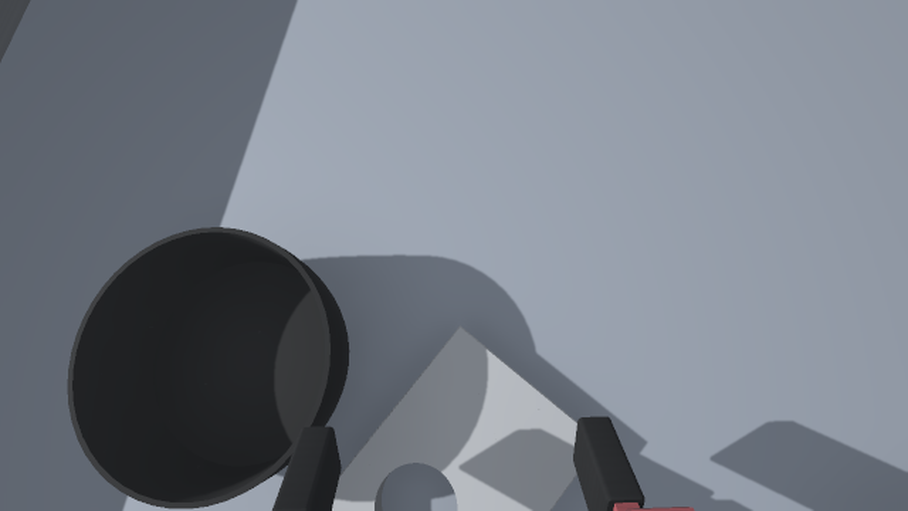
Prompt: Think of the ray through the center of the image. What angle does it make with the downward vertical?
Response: 14°

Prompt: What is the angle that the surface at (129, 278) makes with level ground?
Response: 88°

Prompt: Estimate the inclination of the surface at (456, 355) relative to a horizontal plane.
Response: 0°

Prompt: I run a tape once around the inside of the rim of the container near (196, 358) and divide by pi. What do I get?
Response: 3.3in

